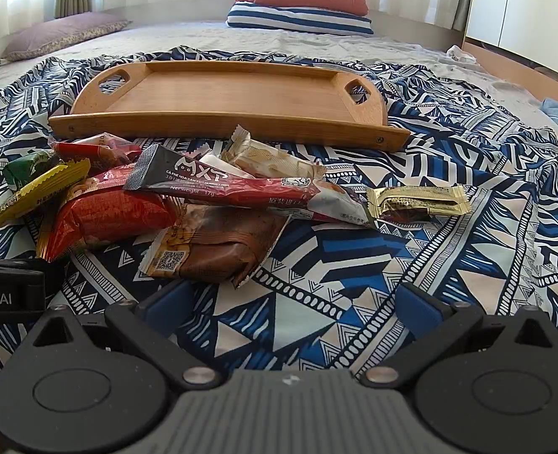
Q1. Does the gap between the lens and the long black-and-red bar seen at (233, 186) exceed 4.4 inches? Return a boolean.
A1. true

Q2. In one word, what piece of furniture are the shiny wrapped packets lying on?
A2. Bed

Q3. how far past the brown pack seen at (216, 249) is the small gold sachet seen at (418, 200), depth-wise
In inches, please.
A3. 1.8

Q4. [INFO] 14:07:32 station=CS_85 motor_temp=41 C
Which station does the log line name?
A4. The log line names station CS_85.

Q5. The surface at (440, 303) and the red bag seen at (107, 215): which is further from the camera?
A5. red bag seen at (107, 215)

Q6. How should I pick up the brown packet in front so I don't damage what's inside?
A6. Grip it gently and lift it slowly so that the contents don't get crushed.

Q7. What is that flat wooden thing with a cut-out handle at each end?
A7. It is a wooden serving tray.

